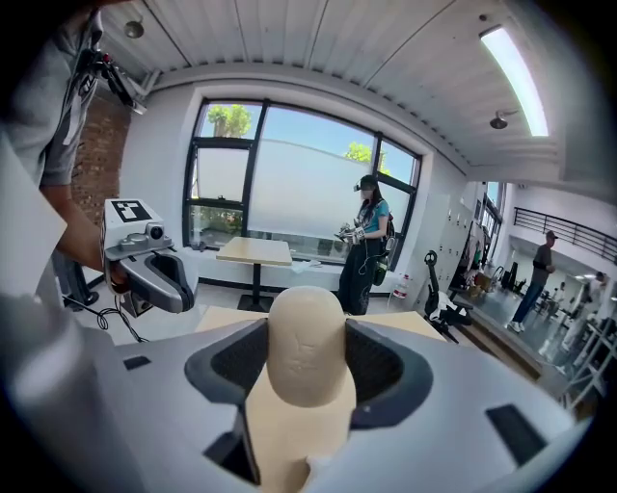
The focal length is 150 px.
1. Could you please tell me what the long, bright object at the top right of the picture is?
A ceiling light
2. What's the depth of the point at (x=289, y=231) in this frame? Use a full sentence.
The distance from the camera to the point at (x=289, y=231) is 2.05 m.
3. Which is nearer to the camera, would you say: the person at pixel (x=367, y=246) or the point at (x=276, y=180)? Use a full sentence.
Looking at the person at pixel (x=367, y=246) and the point at (x=276, y=180), the camera sits closer to the person at pixel (x=367, y=246).
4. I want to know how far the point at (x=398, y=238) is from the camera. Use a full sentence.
The depth at the point at (x=398, y=238) is 2.33 m.
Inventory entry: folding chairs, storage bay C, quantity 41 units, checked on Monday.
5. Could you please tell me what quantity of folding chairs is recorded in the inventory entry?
41 units
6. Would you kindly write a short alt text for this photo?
A wide-angle view past gripper jaws holding a beige rounded object in a bright room with large windows and several people.
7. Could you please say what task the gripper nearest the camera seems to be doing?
Gripping a beige, rounded object
